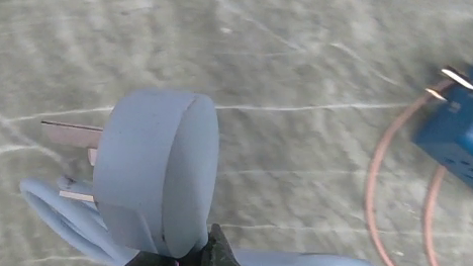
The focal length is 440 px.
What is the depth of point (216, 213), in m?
0.278
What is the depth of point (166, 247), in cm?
10.1
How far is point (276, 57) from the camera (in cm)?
27.2
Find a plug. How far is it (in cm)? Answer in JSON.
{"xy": [153, 152], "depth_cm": 9.3}
